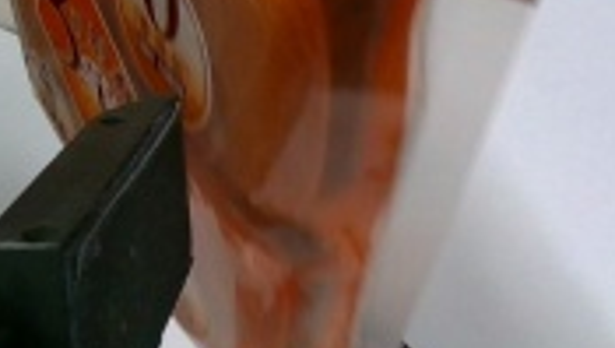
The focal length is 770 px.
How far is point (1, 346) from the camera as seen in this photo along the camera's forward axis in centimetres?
7.1

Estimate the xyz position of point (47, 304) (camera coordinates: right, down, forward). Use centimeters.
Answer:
(-2.3, 1.1, 7.1)

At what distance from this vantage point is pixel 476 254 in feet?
1.088

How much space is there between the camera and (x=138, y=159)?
0.282 ft

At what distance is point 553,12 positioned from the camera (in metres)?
0.461

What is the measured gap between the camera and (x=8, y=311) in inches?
2.81

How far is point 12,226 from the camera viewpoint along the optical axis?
2.86 inches

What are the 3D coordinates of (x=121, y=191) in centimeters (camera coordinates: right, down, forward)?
(-1.9, 0.2, 8.0)

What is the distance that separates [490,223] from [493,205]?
0.011m

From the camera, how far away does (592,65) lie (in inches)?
16.60

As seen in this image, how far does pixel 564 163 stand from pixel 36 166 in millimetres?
256

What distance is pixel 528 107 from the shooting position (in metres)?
0.397

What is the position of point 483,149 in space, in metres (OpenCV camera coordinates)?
(0.087, -0.012, 0.375)

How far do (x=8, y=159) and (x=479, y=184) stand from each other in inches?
8.96

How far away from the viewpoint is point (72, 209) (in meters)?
0.075
